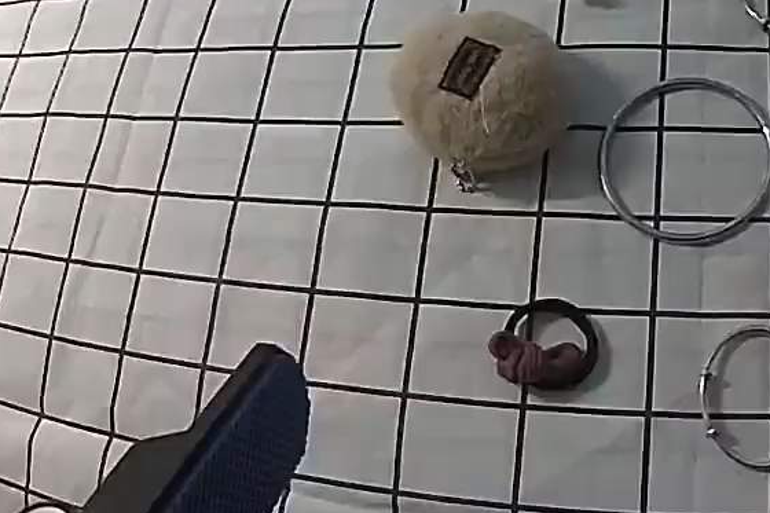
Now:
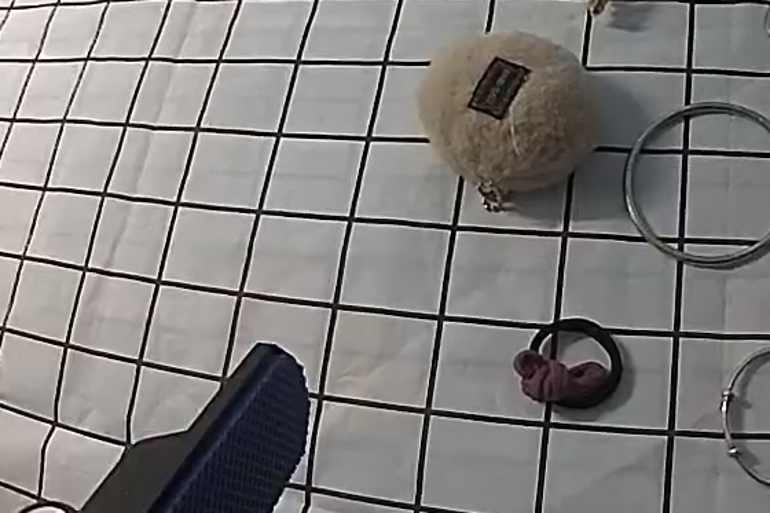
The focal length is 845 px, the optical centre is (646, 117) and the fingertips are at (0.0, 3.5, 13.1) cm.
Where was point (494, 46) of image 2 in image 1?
[465, 25]
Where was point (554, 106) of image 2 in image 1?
[524, 85]
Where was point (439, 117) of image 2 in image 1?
[410, 99]
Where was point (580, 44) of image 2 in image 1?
[554, 23]
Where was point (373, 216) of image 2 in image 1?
[349, 200]
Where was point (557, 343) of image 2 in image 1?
[533, 324]
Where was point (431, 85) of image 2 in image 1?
[402, 67]
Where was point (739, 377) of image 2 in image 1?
[717, 356]
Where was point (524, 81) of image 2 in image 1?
[495, 60]
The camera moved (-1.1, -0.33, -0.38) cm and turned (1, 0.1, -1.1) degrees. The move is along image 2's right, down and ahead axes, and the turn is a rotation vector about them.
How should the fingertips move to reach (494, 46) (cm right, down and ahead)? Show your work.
Match in image 1: (465, 25)
Lens distortion: small
Corrected for the turn = (465, 25) rotated by (-1, -0.1, 1.1) degrees = (465, 36)
Disparity in x = 465 - 494 = -29 px
Pixels from centre = 465 - 646 = -181 px
Depth = (focal length · move right - pixels from centre · move ahead) / disparity = (845 · (-1.1) - (-181) · (-0.38)) / (-29) = (-929.5 - 68.78) / (-29) = -998.28 / (-29) = 34.4 cm
Right of the camera ≈ -6.3 cm
Down from the camera ≈ -3.0 cm
From the fingertips = (right, down, depth) - fingertips = (-6.3, -3.0, 34.4) - (0.0, 3.5, 13.1) = (-6.3, -6.5, 21.3) cm
Between the fingers? no
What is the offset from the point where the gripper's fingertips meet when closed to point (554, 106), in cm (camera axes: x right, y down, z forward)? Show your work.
Match in image 1: (524, 85)
Lens distortion: small
Corrected for the turn = (524, 85) rotated by (-1, -0.1, 1.1) degrees = (523, 97)
Disparity in x = 523 - 554 = -31 px
Pixels from centre = 523 - 646 = -123 px
Depth = (focal length · move right - pixels from centre · move ahead) / disparity = (845 · (-1.1) - (-123) · (-0.38)) / (-31) = (-929.5 - 46.74) / (-31) = -976.24 / (-31) = 31.5 cm
Right of the camera = (x - centre x) · depth / focal length = (554 - 646) · 31.5 / 845 = -3.4 cm
Down from the camera = (y - centre y) · depth / focal length = (106 - 117) · 31.5 / 845 = -0.4 cm
From the fingertips = (right, down, depth) - fingertips = (-3.4, -0.4, 31.5) - (0.0, 3.5, 13.1) = (-3.4, -3.9, 18.4) cm
Between the fingers? no
